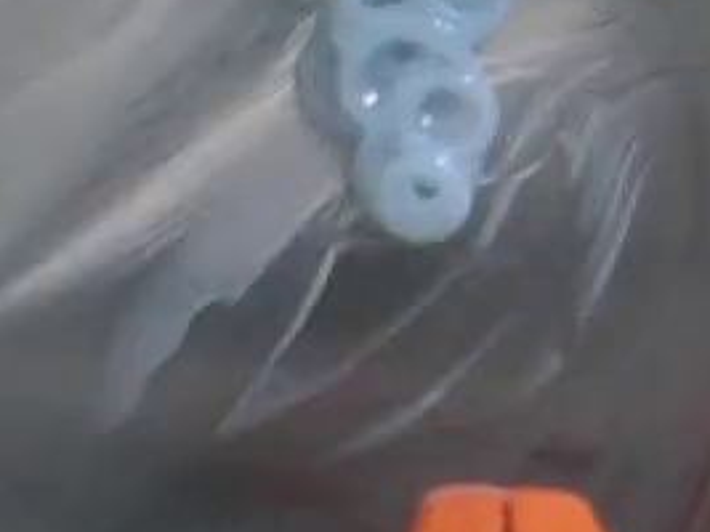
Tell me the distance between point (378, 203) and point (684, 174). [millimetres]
about 44 millimeters
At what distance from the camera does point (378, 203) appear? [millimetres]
about 185 millimeters
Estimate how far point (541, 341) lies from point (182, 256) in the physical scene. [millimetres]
about 52 millimeters
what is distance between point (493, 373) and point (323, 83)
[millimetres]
about 47 millimeters
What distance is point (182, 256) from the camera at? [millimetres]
about 184 millimeters
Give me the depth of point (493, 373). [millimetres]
about 185 millimeters
